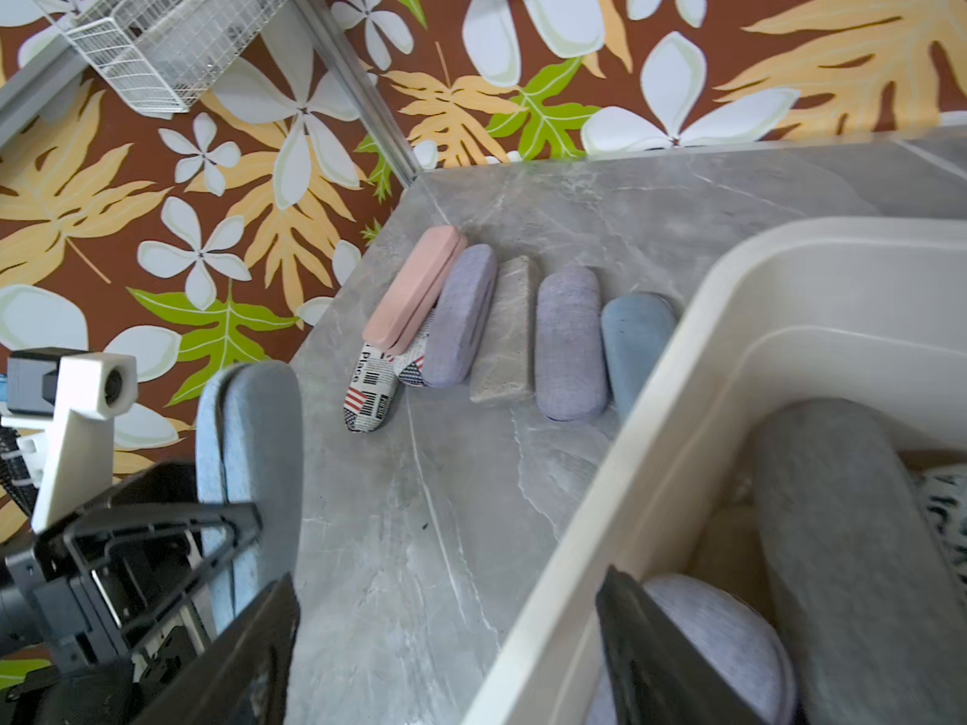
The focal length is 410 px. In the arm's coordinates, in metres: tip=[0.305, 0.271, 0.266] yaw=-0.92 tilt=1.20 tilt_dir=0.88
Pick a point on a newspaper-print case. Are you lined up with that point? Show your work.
Newspaper-print case: at (376, 390)
Spot straight below the gripper: (553, 650)
Error right in the picture ≈ -0.210 m
Error up in the picture ≈ 0.267 m
Picture right, in the arm's axes = (cos(yaw), sin(yaw)) = (cos(-0.92), sin(-0.92)) = (0.606, -0.796)
Picture up, in the arm's axes = (-sin(yaw), cos(yaw)) = (0.796, 0.606)
Move = error right * picture right + error up * picture up = -0.210 * (0.606, -0.796) + 0.267 * (0.796, 0.606) = (0.085, 0.329) m
New position = tip + move = (0.305, 0.271) + (0.085, 0.329) = (0.390, 0.600) m
Distance to move = sqrt(0.085^2 + 0.329^2) = 0.340 m
Lined up (within 0.02 m)? 0.340 >= 0.02, so no
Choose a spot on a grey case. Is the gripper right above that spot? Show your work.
Grey case: at (844, 548)
Spot straight below the gripper: (553, 650)
Error right in the picture ≈ 0.112 m
Error up in the picture ≈ 0.035 m
Picture right, in the arm's axes = (cos(yaw), sin(yaw)) = (cos(-0.92), sin(-0.92)) = (0.606, -0.796)
Picture up, in the arm's axes = (-sin(yaw), cos(yaw)) = (0.796, 0.606)
Move = error right * picture right + error up * picture up = 0.112 * (0.606, -0.796) + 0.035 * (0.796, 0.606) = (0.096, -0.068) m
New position = tip + move = (0.305, 0.271) + (0.096, -0.068) = (0.401, 0.203) m
Distance to move = sqrt(0.096^2 + (-0.068)^2) = 0.118 m
Lined up (within 0.02 m)? 0.118 >= 0.02, so no
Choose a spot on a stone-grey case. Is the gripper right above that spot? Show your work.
Stone-grey case: at (505, 332)
Spot straight below the gripper: (553, 650)
Error right in the picture ≈ -0.042 m
Error up in the picture ≈ 0.272 m
Picture right, in the arm's axes = (cos(yaw), sin(yaw)) = (cos(-0.92), sin(-0.92)) = (0.606, -0.796)
Picture up, in the arm's axes = (-sin(yaw), cos(yaw)) = (0.796, 0.606)
Move = error right * picture right + error up * picture up = -0.042 * (0.606, -0.796) + 0.272 * (0.796, 0.606) = (0.191, 0.198) m
New position = tip + move = (0.305, 0.271) + (0.191, 0.198) = (0.496, 0.469) m
Distance to move = sqrt(0.191^2 + 0.198^2) = 0.275 m
Lined up (within 0.02 m)? 0.275 >= 0.02, so no
